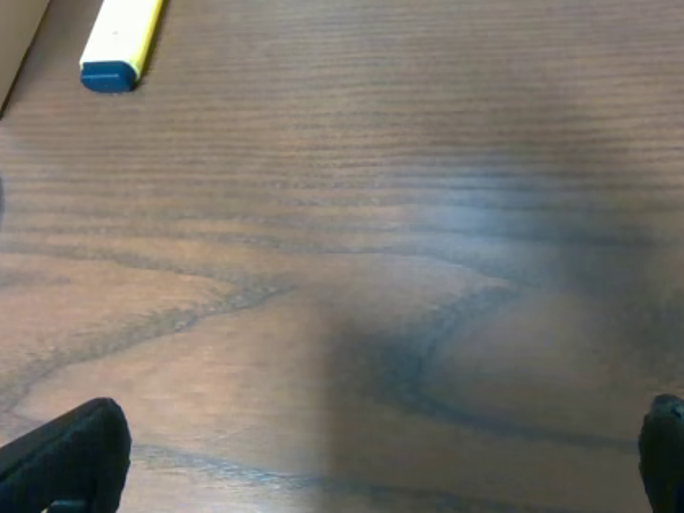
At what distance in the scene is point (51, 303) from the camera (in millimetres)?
208

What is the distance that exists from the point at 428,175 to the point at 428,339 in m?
0.065

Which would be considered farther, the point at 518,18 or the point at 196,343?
the point at 518,18

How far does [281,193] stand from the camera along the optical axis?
212 millimetres

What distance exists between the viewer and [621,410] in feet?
0.530

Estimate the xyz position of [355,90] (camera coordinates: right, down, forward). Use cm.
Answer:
(0.6, -7.1, 22.7)

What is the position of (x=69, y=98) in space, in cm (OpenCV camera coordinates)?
(-12.5, -7.3, 25.0)

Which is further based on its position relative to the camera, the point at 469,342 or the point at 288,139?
the point at 288,139

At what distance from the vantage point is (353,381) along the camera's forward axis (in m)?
0.179

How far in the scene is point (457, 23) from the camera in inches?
9.19

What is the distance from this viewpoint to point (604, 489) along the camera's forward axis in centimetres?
15.4

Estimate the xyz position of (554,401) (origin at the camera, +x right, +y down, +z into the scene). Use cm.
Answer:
(6.8, 4.6, 16.6)

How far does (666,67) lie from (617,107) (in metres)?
0.030

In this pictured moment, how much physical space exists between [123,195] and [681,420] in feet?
0.685

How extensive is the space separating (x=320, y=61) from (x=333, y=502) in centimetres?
17.8

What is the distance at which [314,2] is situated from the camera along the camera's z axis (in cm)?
25.2

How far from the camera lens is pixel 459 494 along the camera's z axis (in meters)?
0.160

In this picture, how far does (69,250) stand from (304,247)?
0.095m

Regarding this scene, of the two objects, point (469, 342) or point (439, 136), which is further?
point (439, 136)

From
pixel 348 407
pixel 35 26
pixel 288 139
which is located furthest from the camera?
pixel 35 26

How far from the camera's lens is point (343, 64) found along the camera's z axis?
0.767 feet

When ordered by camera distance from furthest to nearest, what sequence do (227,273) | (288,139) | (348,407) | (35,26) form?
1. (35,26)
2. (288,139)
3. (227,273)
4. (348,407)
